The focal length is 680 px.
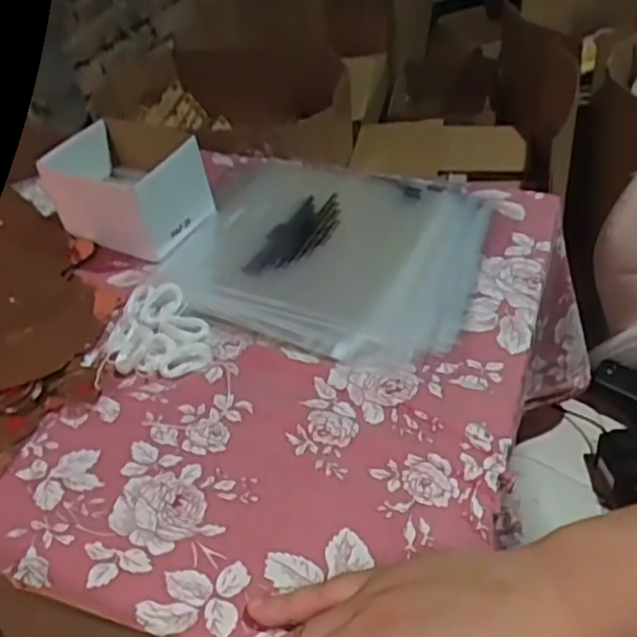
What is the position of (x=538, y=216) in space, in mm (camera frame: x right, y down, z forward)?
(200, -92, 616)

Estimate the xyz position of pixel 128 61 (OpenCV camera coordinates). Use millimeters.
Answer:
(-442, -598, 1600)

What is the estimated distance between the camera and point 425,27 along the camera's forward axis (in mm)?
2235

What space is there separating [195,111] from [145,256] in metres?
1.156

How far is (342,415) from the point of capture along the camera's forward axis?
1.545 feet

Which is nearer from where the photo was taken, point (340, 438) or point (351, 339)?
point (340, 438)

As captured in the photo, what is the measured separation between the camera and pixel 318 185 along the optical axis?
648 millimetres

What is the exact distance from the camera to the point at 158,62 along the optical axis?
5.373 feet

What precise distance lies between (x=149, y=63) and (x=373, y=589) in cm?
155.6

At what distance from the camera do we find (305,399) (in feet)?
1.579

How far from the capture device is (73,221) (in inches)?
25.00

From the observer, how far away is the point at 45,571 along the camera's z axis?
1.317 ft

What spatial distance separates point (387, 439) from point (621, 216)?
51.2 centimetres

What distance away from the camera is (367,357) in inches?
19.83

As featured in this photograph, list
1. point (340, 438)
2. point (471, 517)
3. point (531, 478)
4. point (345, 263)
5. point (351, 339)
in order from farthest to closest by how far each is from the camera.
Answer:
point (531, 478), point (345, 263), point (351, 339), point (340, 438), point (471, 517)

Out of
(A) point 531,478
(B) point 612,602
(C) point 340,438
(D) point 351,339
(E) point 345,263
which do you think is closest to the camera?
(B) point 612,602

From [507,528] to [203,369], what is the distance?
24.2cm

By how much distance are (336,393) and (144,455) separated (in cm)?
13.7

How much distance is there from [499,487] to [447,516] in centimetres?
4.4

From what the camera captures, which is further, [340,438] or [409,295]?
[409,295]

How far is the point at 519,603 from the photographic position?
0.309m

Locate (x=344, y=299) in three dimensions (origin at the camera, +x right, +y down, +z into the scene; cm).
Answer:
(2.0, -1.5, 53.7)

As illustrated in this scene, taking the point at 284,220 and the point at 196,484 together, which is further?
the point at 284,220
